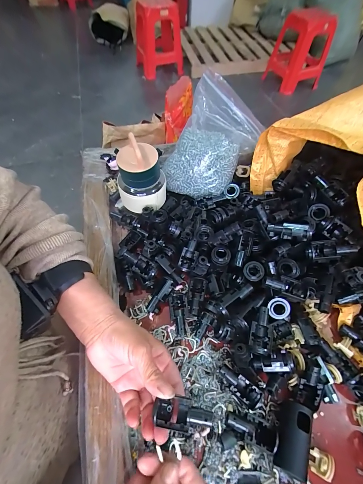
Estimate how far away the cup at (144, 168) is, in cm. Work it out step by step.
Edges: (132, 133), (135, 213)
Actual size ≈ 12.6 cm
Size in the image = sqrt((135 - 132)^2 + (213 - 133)^2) = 80 px
Focal length ≈ 220 px
Distance = focal length * actual size / size in the image = 220 * 12.6 / 80 = 34.6 cm
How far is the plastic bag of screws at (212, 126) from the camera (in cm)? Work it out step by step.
Edges: (222, 76), (173, 192)
Actual size ≈ 21.6 cm
Size in the image = sqrt((222 - 173)^2 + (192 - 76)^2) = 126 px
Distance = focal length * actual size / size in the image = 220 * 21.6 / 126 = 37.7 cm
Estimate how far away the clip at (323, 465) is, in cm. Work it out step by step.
Edges: (312, 448), (331, 482)
Actual size ≈ 4.1 cm
Size in the image = sqrt((331 - 312)^2 + (482 - 448)^2) = 39 px
Distance = focal length * actual size / size in the image = 220 * 4.1 / 39 = 23.1 cm
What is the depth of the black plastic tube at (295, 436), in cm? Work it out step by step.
Edges: (297, 402), (290, 476)
Actual size ≈ 7.9 cm
Size in the image = sqrt((297 - 290)^2 + (476 - 402)^2) = 74 px
Distance = focal length * actual size / size in the image = 220 * 7.9 / 74 = 23.5 cm
